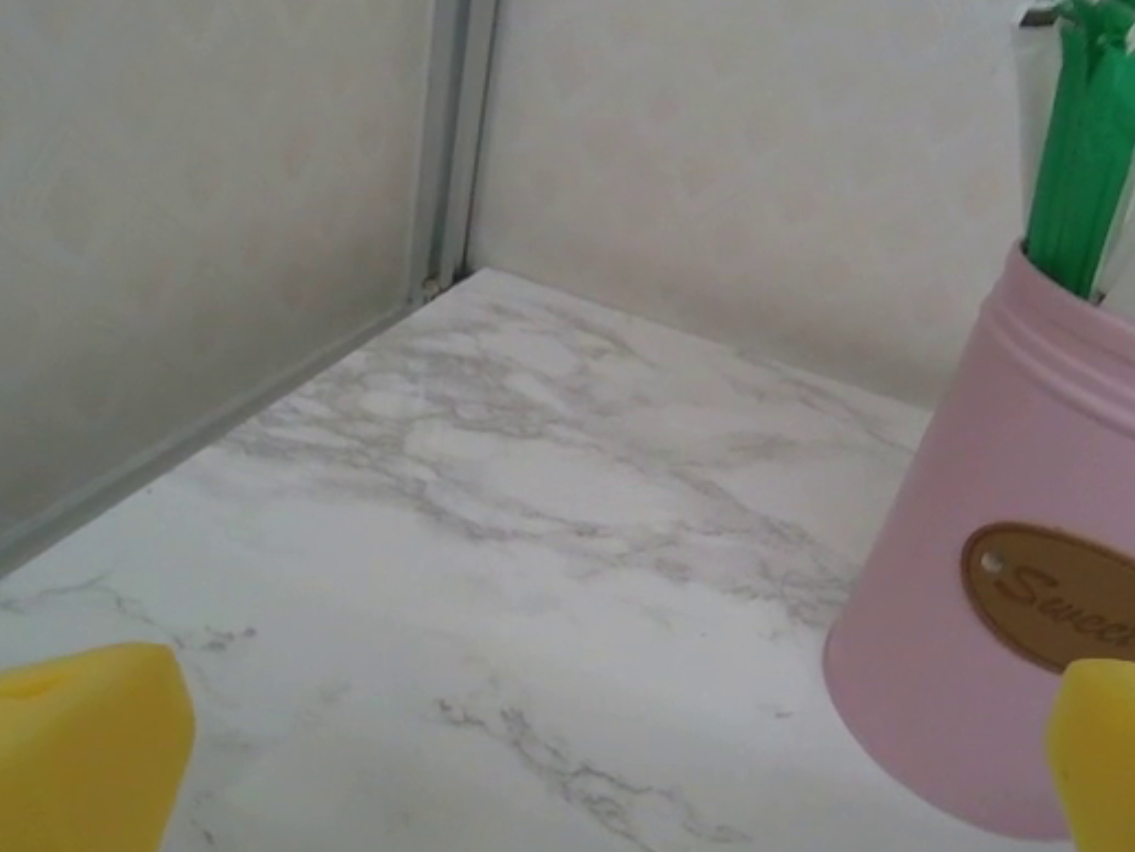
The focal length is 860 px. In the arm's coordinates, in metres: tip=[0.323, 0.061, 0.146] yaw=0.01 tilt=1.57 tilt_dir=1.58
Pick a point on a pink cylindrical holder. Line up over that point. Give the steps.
Pink cylindrical holder: at (1109, 492)
Spot straight below the gripper: below the picture
Gap right in the picture ~ 0.122 m
Gap up in the picture ~ 0.105 m
Picture right, in the arm's axes = (cos(yaw), sin(yaw)) = (cos(0.01), sin(0.01)) = (1.000, 0.010)
Picture up, in the arm's axes = (-sin(yaw), cos(yaw)) = (-0.010, 1.000)
Move = gap right * picture right + gap up * picture up = 0.122 * (1.000, 0.010) + 0.105 * (-0.010, 1.000) = (0.121, 0.106) m
Target = tip + move = (0.323, 0.061) + (0.121, 0.106) = (0.444, 0.167) m
Distance to move = sqrt(0.121**2 + 0.106**2) = 0.161 m
Lined up before moving (within 0.02 m)? 0.161 >= 0.02, so no
